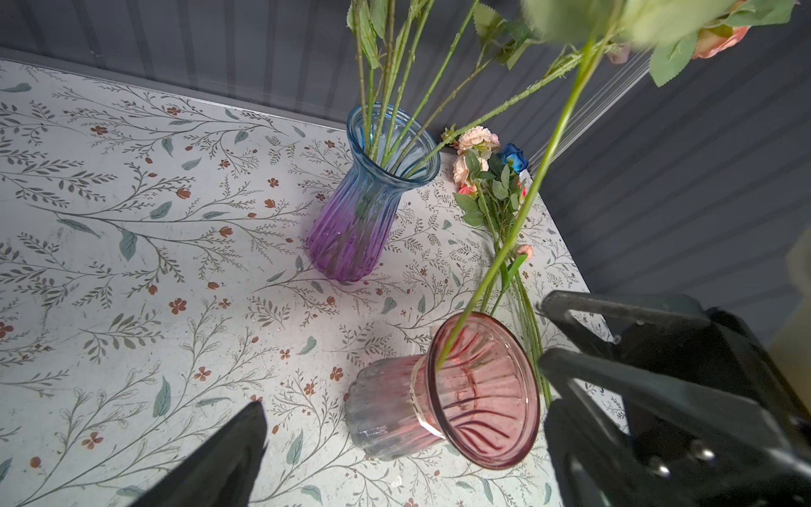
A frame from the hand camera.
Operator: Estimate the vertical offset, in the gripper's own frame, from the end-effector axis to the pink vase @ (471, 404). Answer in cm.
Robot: The TCP, moving up or down in the tool frame to center on the pink vase @ (471, 404), needs to go 13.7 cm down.
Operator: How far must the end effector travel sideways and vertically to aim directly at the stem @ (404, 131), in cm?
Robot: Jog 0.2 cm to the right and 6.1 cm up.
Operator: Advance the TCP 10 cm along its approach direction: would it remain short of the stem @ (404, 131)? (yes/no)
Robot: yes
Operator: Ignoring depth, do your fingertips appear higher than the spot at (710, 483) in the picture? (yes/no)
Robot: Yes.
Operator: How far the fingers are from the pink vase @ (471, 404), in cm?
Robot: Close to 18.5 cm.
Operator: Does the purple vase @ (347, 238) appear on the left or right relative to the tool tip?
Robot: Left, judging by the image.
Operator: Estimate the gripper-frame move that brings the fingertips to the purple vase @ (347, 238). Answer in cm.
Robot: The TCP reaches the purple vase @ (347, 238) after a tool-frame translation of 6.7 cm to the left, 5.3 cm down and 26.0 cm forward.
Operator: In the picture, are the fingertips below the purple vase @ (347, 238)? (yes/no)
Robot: Yes.
